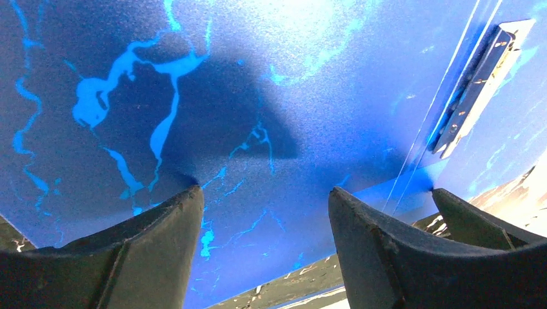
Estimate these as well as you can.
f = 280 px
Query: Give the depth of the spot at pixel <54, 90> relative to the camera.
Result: 0.093 m
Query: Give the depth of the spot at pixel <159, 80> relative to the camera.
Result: 0.105 m
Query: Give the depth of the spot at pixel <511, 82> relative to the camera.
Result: 0.206 m
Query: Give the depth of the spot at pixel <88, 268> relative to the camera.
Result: 0.056 m
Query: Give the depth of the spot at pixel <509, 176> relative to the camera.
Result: 0.348 m
